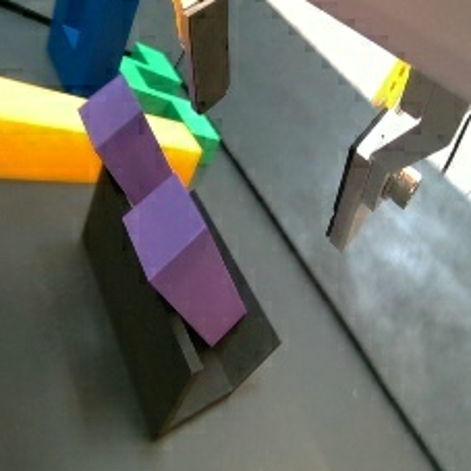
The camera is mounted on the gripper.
- More than 0.8 inches wide: is that true of the purple block @ (177, 252)?
= Yes
- The purple block @ (177, 252) is how far from the camera, in inches? A rough figure will do. Digits only.
= 5
